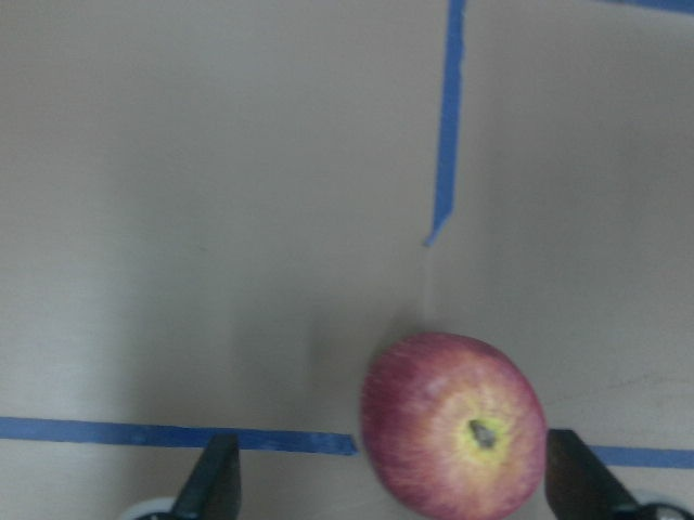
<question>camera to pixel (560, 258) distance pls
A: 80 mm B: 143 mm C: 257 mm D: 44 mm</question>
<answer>C</answer>
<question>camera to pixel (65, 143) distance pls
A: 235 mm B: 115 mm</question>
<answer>A</answer>
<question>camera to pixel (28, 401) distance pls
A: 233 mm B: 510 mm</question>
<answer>A</answer>
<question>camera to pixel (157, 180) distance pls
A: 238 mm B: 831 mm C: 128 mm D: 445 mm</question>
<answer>A</answer>
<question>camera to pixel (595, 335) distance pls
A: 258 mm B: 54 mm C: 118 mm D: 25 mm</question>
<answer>A</answer>
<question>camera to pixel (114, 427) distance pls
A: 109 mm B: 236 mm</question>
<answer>B</answer>
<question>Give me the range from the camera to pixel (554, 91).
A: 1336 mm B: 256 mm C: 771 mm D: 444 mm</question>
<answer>B</answer>
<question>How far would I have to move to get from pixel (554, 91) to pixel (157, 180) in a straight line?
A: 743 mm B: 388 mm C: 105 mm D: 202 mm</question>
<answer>D</answer>
